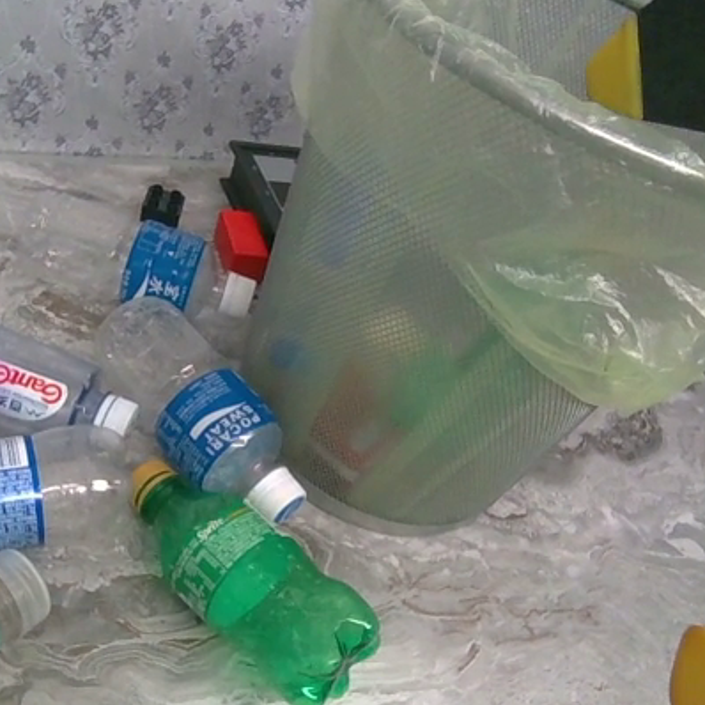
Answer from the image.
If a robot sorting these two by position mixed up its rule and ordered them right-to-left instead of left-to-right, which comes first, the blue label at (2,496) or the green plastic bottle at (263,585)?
the green plastic bottle
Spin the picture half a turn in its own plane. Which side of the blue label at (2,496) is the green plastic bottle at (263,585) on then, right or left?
left
